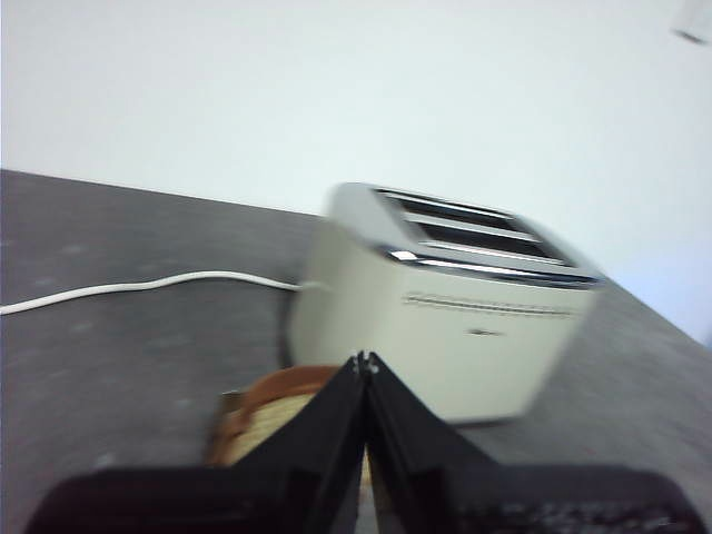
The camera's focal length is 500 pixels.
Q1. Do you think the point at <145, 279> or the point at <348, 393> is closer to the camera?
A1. the point at <348, 393>

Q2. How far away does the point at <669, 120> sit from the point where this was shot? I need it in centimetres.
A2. 96.6 cm

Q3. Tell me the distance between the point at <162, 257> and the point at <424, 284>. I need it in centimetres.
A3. 36.4 cm

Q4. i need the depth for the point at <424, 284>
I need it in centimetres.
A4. 36.7 cm

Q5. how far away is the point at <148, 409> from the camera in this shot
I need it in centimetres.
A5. 39.6 cm

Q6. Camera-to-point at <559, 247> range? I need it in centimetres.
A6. 48.4 cm

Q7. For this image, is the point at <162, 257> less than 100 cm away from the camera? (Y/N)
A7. Y

